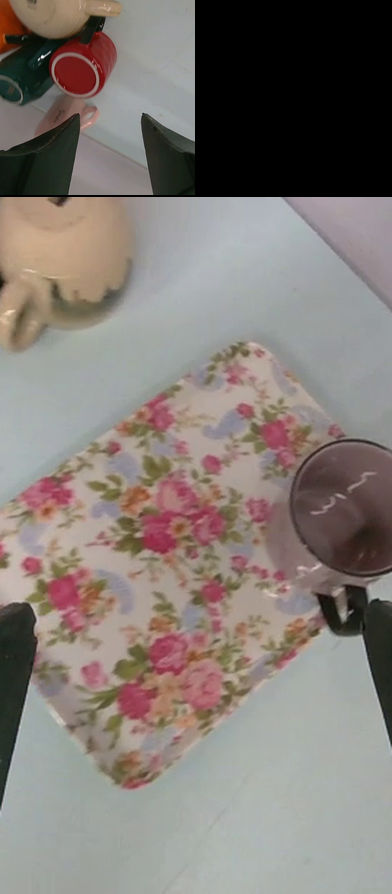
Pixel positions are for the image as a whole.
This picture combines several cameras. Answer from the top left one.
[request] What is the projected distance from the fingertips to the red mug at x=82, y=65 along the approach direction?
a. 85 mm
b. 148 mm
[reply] a.
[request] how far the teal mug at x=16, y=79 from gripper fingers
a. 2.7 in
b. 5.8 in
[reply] b.
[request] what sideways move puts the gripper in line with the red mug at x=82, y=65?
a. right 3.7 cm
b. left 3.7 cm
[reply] b.
